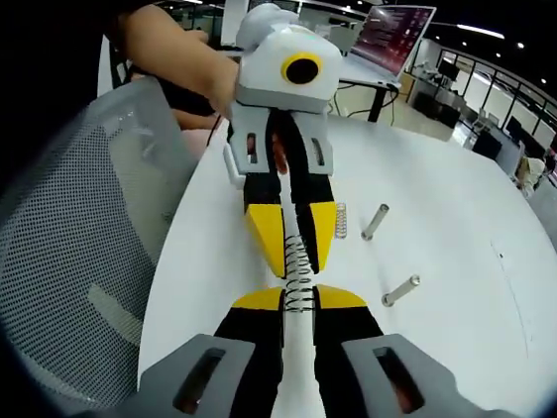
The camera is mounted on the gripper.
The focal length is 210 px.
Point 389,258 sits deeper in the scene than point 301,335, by 0.07 meters.
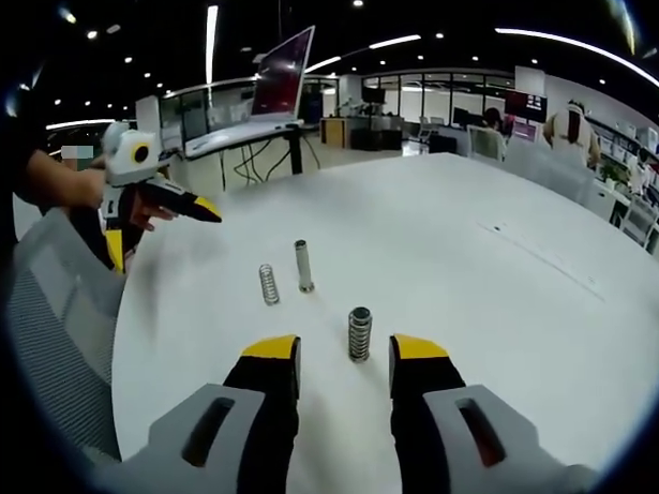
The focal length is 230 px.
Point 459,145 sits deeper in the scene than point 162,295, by 3.50 meters.
